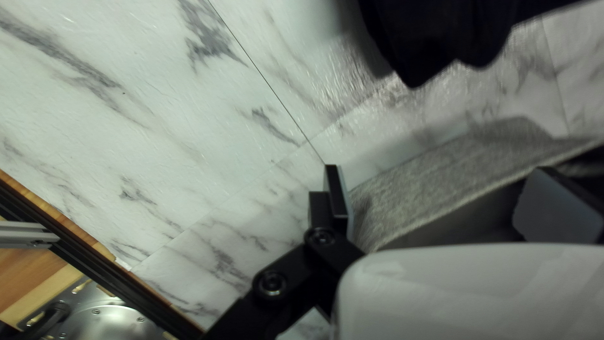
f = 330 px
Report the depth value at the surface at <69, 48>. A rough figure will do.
12 in
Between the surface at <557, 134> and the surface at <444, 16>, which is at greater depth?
The surface at <557, 134>
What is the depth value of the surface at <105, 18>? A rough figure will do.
12 in
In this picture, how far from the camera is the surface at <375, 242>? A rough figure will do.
13 in
